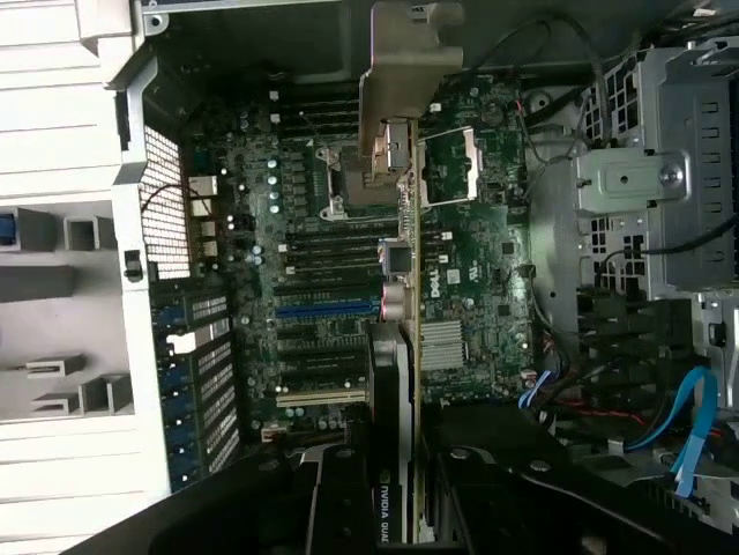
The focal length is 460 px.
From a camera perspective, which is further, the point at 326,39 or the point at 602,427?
the point at 602,427

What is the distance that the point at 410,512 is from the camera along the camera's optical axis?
0.434ft

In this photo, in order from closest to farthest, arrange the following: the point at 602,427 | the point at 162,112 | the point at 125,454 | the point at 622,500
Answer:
the point at 622,500 < the point at 162,112 < the point at 602,427 < the point at 125,454

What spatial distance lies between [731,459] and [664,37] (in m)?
0.32

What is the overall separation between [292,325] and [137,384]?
0.549ft

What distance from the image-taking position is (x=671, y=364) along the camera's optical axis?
1.153 feet

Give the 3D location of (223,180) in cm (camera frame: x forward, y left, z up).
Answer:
(42.0, 13.4, 9.5)

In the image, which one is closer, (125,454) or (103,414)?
(103,414)

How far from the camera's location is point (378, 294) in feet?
1.40

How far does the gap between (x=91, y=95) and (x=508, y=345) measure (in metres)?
0.47

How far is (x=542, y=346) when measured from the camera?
0.43 m

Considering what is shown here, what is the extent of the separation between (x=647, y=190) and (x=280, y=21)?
29.7cm

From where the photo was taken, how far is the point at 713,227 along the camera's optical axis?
35.3cm

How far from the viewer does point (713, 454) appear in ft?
1.02

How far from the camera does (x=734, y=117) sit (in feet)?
1.16

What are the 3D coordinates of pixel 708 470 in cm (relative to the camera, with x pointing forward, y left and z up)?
(30.6, -23.2, -12.7)

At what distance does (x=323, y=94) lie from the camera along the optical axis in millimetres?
417

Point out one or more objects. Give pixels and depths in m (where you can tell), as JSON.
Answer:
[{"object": "motherboard", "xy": [300, 231], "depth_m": 0.424}, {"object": "gpu", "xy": [398, 288]}]
